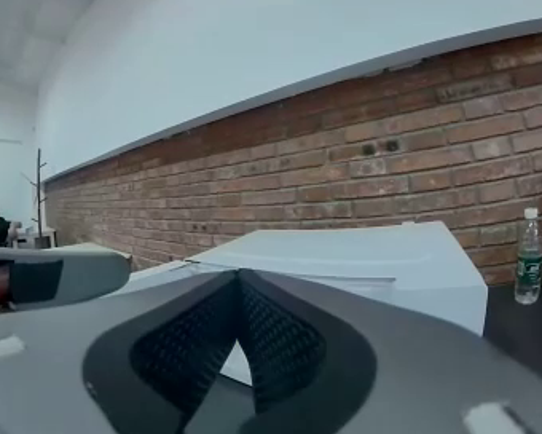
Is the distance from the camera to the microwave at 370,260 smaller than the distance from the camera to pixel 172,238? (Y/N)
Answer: Y.
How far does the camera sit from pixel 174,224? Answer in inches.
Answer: 46.6 inches.
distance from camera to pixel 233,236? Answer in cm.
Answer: 100.5 centimetres.
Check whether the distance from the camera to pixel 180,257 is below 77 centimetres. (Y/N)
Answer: N.
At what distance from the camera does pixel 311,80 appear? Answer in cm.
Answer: 63.1 centimetres.
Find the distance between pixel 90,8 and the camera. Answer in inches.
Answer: 52.2 inches.
